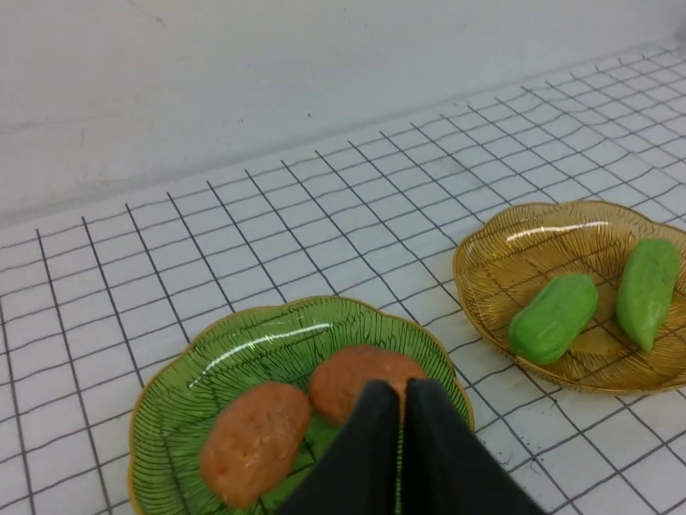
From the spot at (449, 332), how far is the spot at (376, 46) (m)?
About 0.417 m
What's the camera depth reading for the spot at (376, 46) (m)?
About 0.821 m
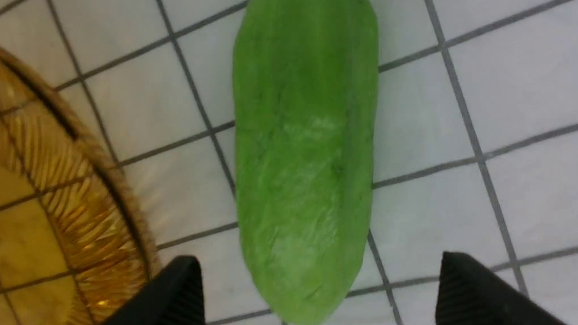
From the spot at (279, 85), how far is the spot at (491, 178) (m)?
About 0.082 m
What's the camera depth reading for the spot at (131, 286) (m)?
About 0.233 m
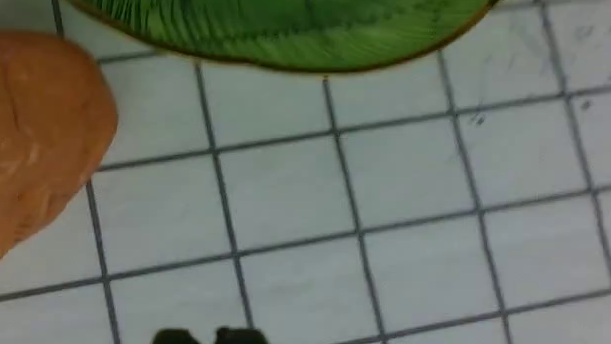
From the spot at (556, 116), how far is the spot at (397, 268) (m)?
About 0.091 m
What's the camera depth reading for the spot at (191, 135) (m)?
About 0.323 m
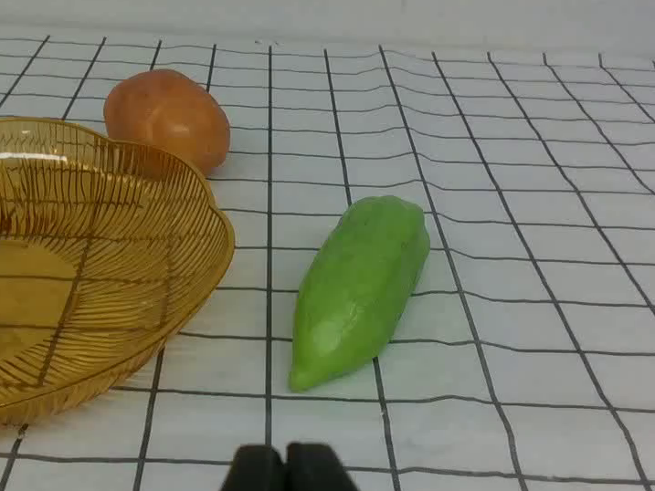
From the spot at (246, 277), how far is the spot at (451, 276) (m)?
About 0.108 m
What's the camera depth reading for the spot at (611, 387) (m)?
About 0.375 m
